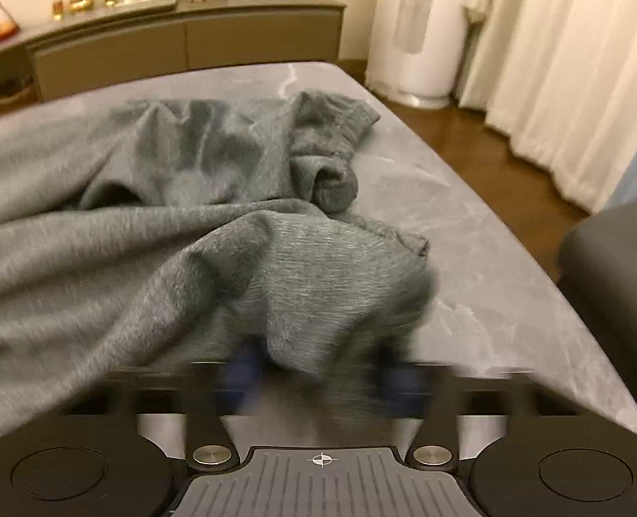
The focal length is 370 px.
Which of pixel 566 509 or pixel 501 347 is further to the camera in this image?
pixel 501 347

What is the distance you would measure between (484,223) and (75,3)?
5.532 ft

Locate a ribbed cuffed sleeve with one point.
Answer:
(333,148)

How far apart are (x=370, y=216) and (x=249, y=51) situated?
3.956 ft

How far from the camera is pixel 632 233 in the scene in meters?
0.436

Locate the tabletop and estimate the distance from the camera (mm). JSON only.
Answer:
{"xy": [494, 258], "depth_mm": 244}

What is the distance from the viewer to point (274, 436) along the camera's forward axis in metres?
0.145

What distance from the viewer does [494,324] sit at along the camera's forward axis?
0.206m

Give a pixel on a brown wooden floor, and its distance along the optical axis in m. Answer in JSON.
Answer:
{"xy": [494, 137], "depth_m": 1.414}

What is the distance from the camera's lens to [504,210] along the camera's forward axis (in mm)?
1066

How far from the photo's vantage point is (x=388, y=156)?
1.051 feet

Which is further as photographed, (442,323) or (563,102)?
(563,102)

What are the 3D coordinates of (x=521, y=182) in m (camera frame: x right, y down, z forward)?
(0.725, -0.280, 1.195)

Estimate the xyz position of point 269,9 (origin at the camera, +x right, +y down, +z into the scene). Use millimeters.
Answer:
(-179, -880, 1116)

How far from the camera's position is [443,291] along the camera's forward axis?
22.0 centimetres

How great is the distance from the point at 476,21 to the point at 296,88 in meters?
1.249

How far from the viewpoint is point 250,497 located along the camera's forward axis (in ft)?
0.164

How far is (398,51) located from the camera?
1.332 metres

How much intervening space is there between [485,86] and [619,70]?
2.160ft

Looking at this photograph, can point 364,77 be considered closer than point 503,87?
No
